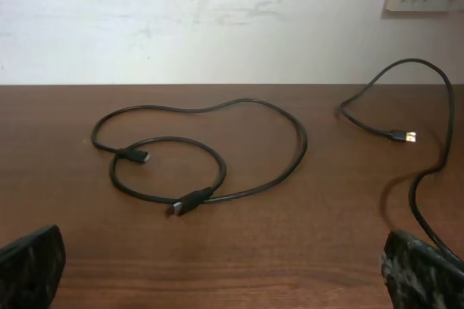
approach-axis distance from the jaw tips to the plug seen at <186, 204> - 20.0 centimetres
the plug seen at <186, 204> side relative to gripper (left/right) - Left
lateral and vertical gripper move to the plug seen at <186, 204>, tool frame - 4.1 centimetres to the left; 13.7 centimetres down
